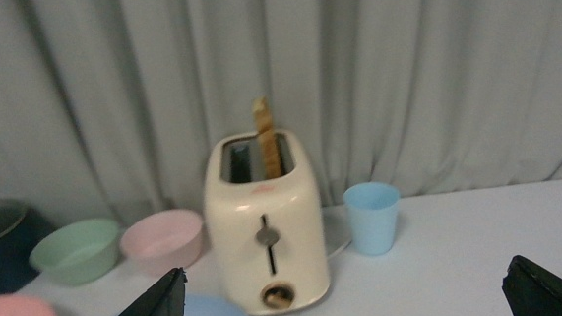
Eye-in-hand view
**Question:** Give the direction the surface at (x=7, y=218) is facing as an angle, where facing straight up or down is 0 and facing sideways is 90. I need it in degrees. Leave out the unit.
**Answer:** 4

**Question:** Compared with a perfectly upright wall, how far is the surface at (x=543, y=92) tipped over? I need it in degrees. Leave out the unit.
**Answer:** 4

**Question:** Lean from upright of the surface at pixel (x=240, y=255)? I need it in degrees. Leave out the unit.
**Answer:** 3

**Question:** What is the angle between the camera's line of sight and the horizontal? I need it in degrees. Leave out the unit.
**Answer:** 25

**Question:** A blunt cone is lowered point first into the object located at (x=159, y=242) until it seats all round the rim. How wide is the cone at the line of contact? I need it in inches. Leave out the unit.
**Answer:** 4.1

